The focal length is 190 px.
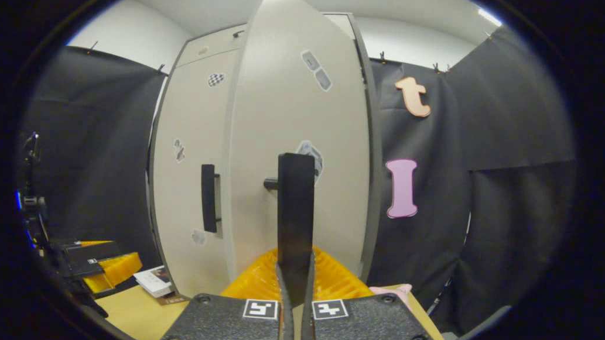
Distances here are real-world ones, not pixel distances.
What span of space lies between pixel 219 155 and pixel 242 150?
5.5cm

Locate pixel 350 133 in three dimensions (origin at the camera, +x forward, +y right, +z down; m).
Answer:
(0.159, 0.043, -0.037)

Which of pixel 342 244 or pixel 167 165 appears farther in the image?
pixel 167 165

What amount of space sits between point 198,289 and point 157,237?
10.8 centimetres

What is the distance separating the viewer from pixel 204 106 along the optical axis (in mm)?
189

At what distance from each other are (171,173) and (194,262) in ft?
0.446

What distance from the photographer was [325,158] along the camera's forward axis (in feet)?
0.504

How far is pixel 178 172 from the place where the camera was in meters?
0.192

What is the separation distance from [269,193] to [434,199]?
0.510m

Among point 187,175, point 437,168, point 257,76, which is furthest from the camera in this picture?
point 437,168

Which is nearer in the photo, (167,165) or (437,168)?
(167,165)

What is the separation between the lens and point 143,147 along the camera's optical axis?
0.435m

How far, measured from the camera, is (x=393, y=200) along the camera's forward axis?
463mm

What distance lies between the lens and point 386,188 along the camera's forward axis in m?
0.469

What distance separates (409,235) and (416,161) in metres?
0.239

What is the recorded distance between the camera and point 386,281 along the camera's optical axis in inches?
17.61

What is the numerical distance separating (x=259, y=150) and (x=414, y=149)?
18.88 inches

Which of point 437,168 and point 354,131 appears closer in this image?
point 354,131

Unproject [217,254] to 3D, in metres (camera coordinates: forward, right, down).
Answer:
(0.182, -0.099, 0.111)

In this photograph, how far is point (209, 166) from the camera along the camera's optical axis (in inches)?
6.89

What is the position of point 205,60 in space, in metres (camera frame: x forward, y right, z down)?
(0.198, -0.135, -0.180)

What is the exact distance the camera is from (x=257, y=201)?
0.142 meters

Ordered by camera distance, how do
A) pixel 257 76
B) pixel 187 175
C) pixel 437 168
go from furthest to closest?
pixel 437 168 > pixel 187 175 > pixel 257 76
